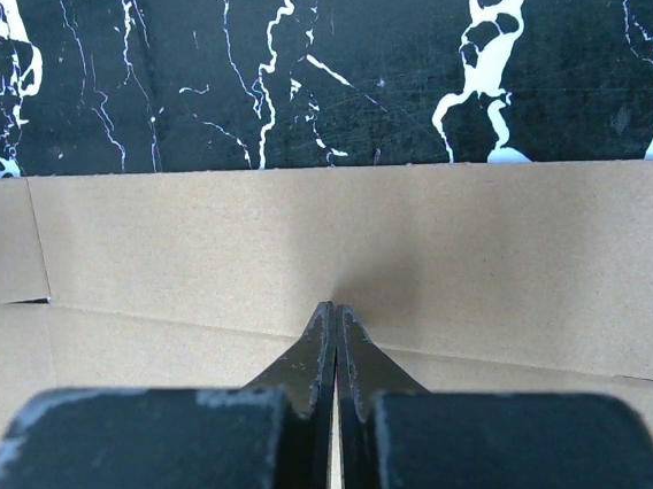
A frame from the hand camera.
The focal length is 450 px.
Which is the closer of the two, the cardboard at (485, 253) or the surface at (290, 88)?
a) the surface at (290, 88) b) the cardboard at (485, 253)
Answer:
b
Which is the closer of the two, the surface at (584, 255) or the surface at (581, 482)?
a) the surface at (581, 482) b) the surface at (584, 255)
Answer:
a
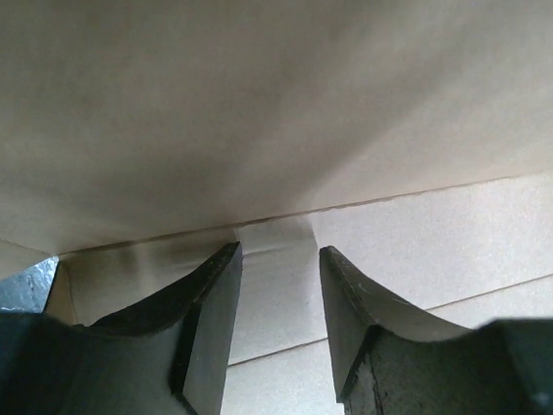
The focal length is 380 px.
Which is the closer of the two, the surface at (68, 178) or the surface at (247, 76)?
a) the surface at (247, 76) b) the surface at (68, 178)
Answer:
a
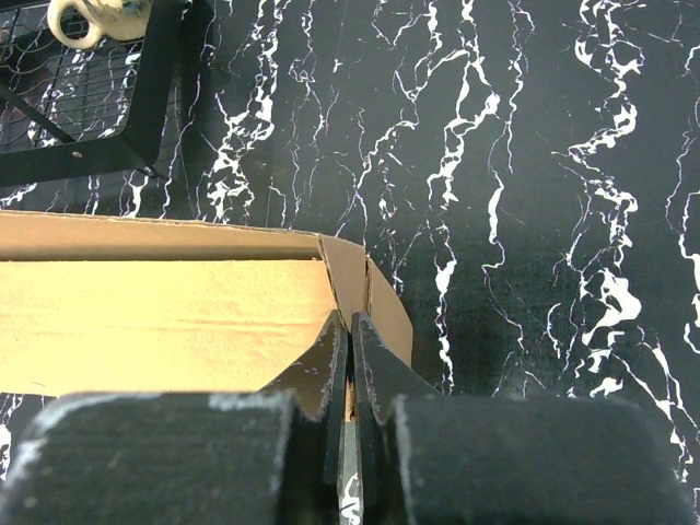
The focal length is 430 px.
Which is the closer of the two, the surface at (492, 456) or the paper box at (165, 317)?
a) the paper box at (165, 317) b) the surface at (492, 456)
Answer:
b
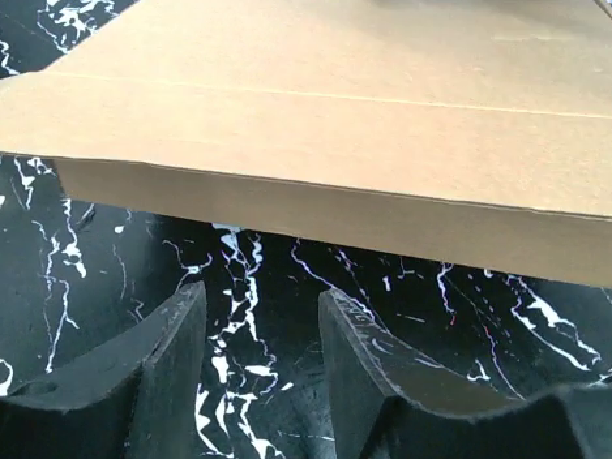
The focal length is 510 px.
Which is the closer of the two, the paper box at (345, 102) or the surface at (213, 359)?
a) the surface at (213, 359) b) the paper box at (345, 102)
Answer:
b
